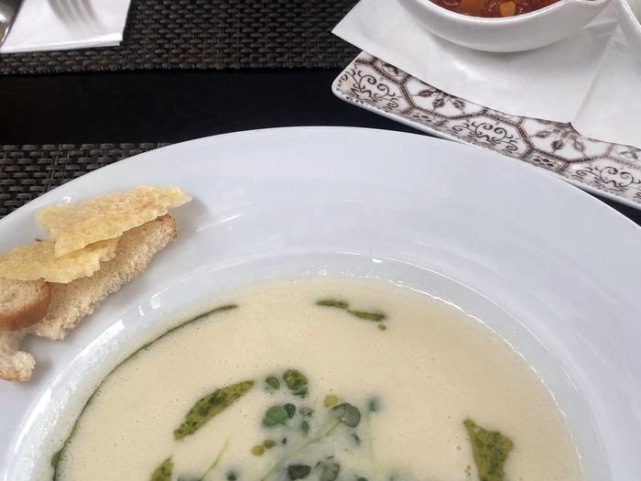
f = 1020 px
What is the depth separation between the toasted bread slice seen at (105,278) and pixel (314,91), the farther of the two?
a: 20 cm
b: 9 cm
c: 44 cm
b

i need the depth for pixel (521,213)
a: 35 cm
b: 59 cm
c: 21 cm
a

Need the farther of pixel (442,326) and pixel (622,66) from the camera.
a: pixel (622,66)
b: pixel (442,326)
a

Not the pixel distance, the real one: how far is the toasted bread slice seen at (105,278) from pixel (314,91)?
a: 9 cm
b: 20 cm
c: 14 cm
c

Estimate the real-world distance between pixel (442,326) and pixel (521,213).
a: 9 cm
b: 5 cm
b

